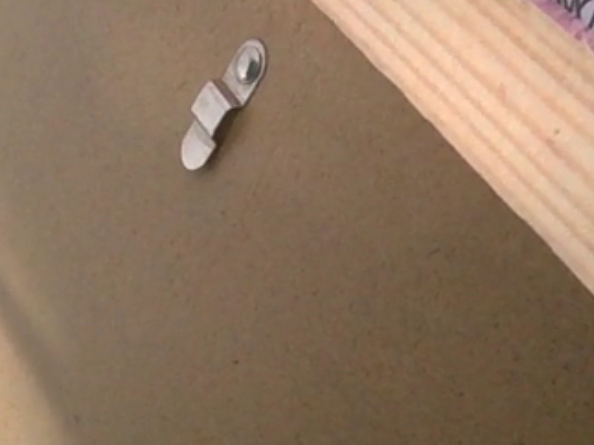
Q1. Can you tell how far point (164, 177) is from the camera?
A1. About 5.7 in.

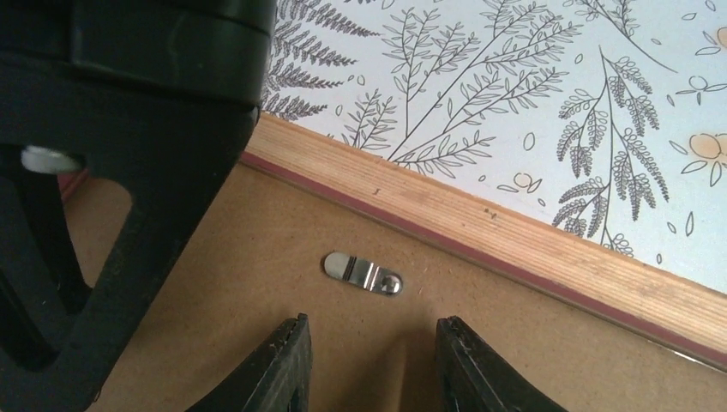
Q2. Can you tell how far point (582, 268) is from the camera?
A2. About 3.9 in.

